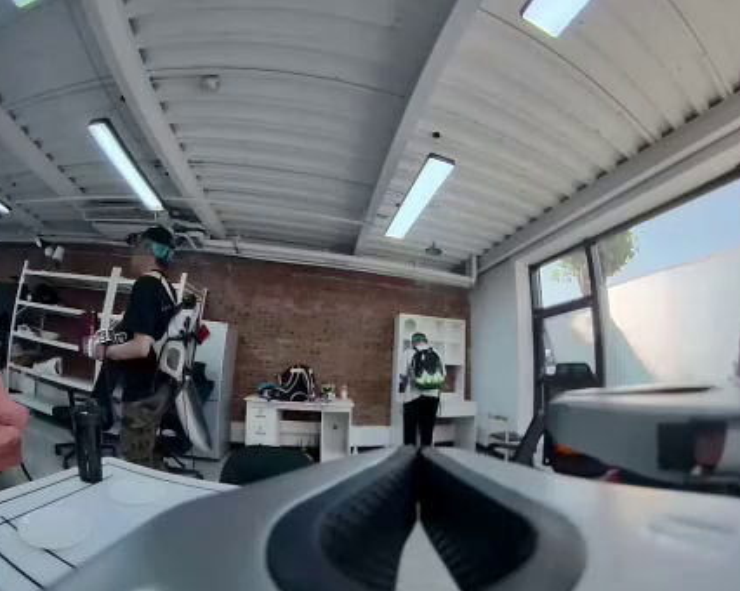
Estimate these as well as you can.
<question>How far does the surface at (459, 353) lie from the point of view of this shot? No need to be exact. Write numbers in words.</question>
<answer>three hundred forty-one centimetres</answer>
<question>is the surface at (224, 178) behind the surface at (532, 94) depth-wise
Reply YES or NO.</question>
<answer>YES</answer>
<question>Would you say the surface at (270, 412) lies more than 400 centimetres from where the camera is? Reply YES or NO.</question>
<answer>NO</answer>
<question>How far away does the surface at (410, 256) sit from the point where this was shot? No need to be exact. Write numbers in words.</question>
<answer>three hundred ninety-six centimetres</answer>
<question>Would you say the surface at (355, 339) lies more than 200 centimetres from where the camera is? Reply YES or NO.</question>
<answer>YES</answer>
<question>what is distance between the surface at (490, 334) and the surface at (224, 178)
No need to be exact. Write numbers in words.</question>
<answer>three hundred sixty-four centimetres</answer>
